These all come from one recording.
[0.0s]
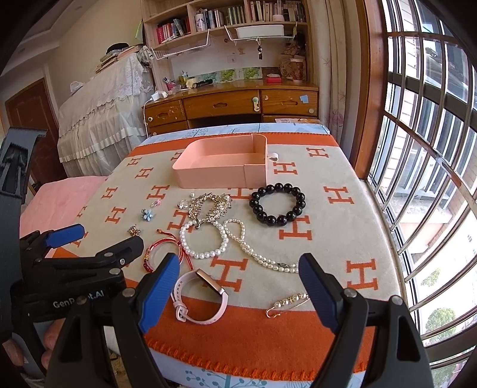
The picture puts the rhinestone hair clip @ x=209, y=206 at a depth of 30.2 centimeters.
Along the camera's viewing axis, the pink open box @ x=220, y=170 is 30.5 centimeters out.
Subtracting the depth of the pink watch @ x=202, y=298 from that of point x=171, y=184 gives 17.6 centimeters.
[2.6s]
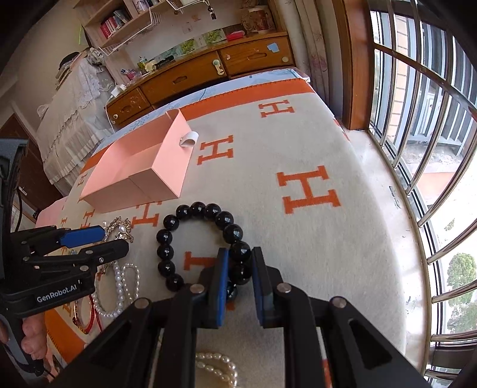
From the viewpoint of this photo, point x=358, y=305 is 8.7 centimeters away.
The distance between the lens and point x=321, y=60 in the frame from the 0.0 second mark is 65.8 centimeters.
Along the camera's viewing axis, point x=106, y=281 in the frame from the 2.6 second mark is 15.8 centimeters out.
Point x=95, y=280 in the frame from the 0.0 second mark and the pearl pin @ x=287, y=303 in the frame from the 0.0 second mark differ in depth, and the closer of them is point x=95, y=280 in the frame from the 0.0 second mark.
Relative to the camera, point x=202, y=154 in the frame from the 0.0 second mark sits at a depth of 42.4 centimeters.
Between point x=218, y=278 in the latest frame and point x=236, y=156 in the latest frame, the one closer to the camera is point x=218, y=278 in the latest frame.
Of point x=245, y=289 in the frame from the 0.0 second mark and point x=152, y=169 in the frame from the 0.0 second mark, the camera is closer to point x=245, y=289 in the frame from the 0.0 second mark.
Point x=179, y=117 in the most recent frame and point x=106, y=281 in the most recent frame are 21.9 centimeters apart.
